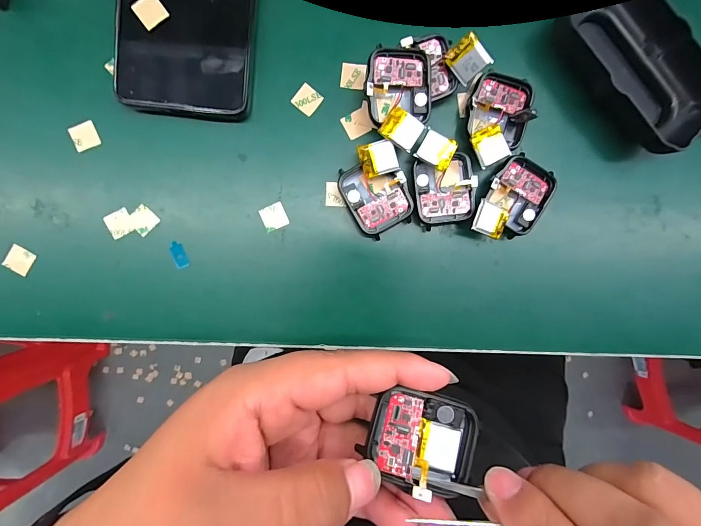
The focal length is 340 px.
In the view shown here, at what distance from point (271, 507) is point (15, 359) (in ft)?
3.05

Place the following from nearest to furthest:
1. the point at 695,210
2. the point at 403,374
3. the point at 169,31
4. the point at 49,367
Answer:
the point at 403,374 < the point at 169,31 < the point at 695,210 < the point at 49,367

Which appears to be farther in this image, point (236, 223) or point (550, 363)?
point (550, 363)

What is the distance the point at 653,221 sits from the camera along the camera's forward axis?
0.764 feet

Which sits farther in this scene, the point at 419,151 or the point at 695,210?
the point at 695,210

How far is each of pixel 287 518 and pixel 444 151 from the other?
194 millimetres

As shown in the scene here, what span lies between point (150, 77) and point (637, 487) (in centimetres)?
29.7

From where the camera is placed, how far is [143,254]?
0.718 ft

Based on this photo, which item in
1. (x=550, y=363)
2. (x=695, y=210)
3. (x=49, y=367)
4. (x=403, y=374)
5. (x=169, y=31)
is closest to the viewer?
(x=403, y=374)

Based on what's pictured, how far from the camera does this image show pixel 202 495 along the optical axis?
104mm

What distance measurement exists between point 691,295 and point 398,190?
216 mm

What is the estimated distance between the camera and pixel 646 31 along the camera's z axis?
8.43 inches

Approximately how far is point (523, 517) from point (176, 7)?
29.7 cm

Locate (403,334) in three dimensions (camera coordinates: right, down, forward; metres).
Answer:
(0.035, 0.048, 0.228)

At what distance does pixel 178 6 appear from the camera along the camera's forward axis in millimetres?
202

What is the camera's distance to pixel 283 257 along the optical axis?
22.4 centimetres

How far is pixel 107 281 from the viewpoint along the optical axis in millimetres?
218

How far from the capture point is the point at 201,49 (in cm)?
20.3

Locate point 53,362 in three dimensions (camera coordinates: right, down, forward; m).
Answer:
(-0.678, 0.226, 0.788)

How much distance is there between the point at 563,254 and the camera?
0.763 feet

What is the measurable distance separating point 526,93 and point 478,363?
1.200ft

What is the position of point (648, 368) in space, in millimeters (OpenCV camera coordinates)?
(760, 269, 879)

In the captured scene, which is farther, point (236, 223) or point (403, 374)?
point (236, 223)
